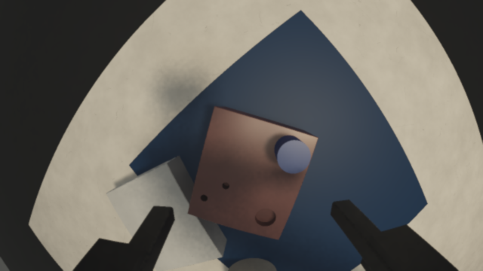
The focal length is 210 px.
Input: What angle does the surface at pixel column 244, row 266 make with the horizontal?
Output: 90 deg
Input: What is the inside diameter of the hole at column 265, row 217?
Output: 2 centimeters
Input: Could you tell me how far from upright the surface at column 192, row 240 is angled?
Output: 90 deg
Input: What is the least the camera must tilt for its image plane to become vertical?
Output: 81 deg
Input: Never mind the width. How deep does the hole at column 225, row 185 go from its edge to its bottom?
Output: 1 centimeter
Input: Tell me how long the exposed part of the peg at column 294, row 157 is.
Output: 3 centimeters
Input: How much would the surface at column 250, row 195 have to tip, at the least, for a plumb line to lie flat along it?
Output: 90 deg
